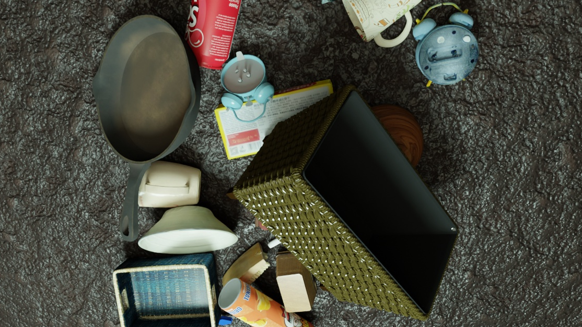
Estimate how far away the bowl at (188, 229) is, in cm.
87.3
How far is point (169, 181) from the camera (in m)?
0.797
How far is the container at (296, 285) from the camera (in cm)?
91.6
